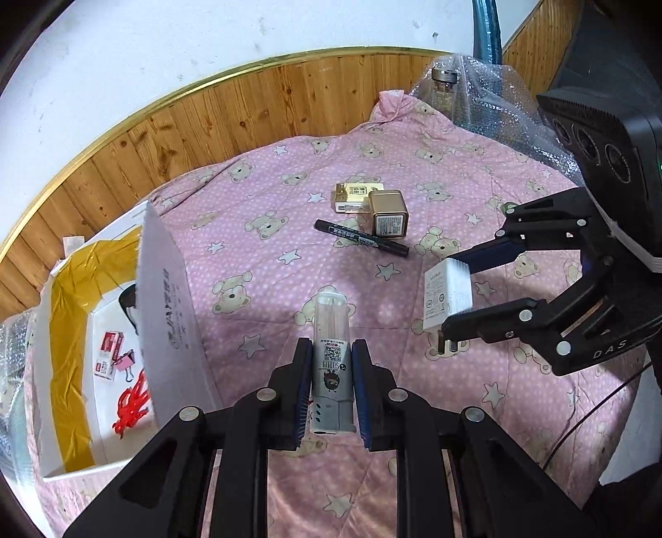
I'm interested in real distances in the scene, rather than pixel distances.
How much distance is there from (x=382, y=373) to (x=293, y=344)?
178 millimetres

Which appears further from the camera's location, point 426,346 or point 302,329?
point 302,329

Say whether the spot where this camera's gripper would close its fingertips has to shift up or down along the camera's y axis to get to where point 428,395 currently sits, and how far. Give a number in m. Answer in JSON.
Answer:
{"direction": "down", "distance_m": 0.075}

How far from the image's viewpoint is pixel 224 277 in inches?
12.80

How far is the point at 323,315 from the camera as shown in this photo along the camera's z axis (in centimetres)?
13.5

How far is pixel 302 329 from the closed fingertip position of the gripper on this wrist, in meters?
0.143

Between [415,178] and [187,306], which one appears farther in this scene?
[415,178]

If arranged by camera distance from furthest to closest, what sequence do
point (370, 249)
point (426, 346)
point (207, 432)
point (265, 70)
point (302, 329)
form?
point (265, 70) > point (370, 249) > point (302, 329) > point (426, 346) > point (207, 432)

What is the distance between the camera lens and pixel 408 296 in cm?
27.9

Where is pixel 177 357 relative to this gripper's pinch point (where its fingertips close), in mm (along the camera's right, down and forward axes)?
(-132, 32, 53)

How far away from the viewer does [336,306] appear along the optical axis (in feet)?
0.456

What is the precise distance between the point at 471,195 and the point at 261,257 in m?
0.359

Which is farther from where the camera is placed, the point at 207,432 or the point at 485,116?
the point at 485,116

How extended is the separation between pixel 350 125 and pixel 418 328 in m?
0.533

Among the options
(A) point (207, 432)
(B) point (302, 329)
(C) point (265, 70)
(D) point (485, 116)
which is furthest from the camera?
(D) point (485, 116)

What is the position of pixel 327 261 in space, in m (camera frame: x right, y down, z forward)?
(-0.004, -0.024, 0.322)

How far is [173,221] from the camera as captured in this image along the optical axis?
406 mm

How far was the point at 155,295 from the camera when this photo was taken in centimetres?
19.4

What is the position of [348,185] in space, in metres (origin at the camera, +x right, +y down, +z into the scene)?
(0.027, -0.149, 0.380)

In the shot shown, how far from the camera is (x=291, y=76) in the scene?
1.294 ft

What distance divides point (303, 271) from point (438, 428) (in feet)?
0.871

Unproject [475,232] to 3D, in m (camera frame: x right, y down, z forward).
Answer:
(0.211, -0.070, 0.325)

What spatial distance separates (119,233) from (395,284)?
0.379m

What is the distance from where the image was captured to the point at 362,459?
7.23 inches

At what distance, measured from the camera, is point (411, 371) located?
22.9 cm

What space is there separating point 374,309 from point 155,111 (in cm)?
50.3

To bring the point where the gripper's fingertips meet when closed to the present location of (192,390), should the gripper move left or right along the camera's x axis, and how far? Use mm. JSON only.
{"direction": "left", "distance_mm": 116}
